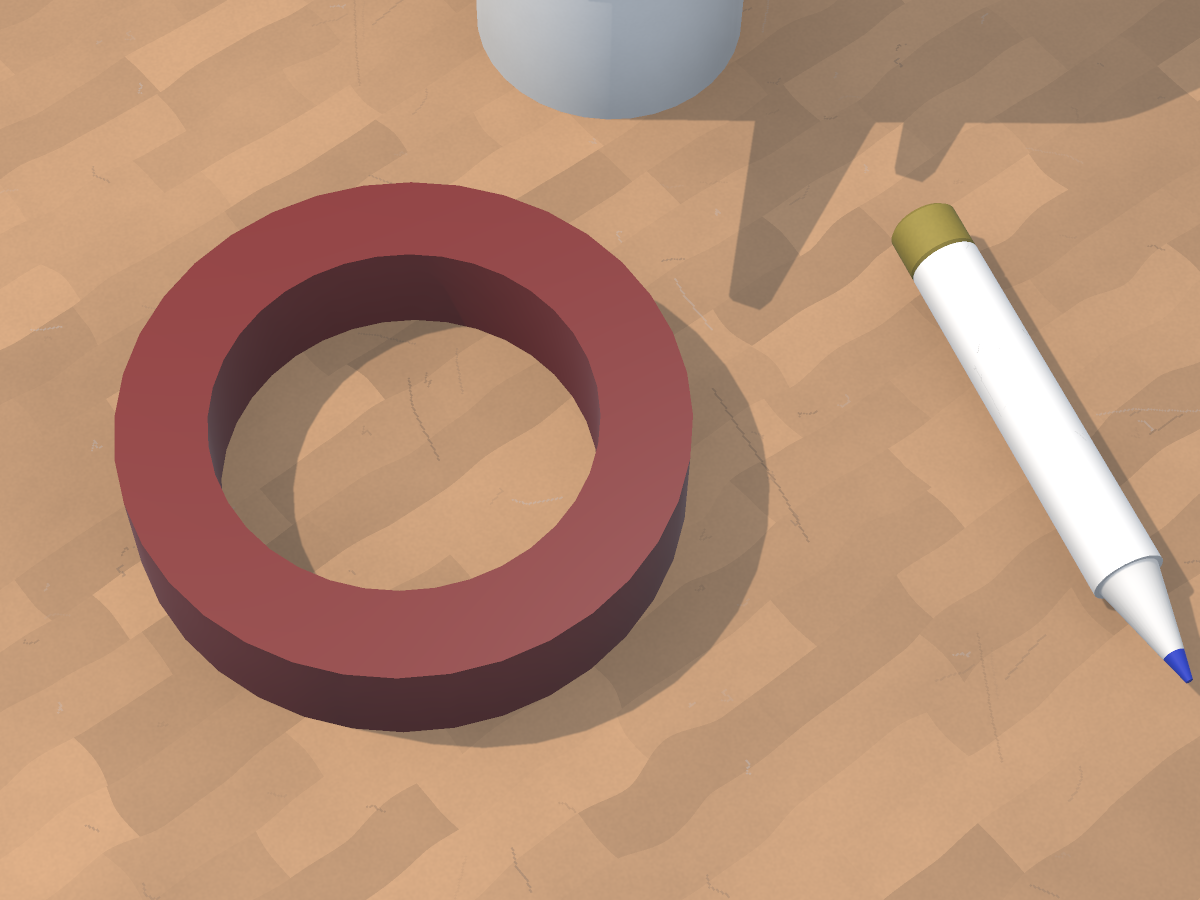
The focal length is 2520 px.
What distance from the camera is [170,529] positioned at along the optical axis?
47.5 centimetres

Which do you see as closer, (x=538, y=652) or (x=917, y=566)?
(x=538, y=652)

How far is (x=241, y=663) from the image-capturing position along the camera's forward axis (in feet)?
1.557

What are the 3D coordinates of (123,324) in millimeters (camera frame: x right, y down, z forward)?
(-99, -26, 527)

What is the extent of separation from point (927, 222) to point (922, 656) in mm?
94

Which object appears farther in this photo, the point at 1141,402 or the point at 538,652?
the point at 1141,402

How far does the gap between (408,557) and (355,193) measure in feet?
0.250

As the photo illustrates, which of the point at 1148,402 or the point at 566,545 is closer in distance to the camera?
the point at 566,545

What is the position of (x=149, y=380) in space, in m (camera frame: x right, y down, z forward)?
(-0.088, -0.014, 0.492)

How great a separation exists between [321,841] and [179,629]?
0.172 ft

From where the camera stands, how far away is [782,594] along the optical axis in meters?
0.497

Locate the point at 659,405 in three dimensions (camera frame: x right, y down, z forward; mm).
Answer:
(12, -9, 491)

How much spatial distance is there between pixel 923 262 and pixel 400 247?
10.8cm

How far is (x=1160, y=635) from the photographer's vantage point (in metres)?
0.483

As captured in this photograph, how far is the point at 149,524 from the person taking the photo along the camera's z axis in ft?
1.560

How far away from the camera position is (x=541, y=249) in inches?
20.04

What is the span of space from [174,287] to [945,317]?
0.157 meters

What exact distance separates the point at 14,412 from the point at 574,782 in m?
0.140

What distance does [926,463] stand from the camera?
513 millimetres

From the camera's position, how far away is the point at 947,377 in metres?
0.524

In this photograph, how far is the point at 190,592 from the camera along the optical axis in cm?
46.8
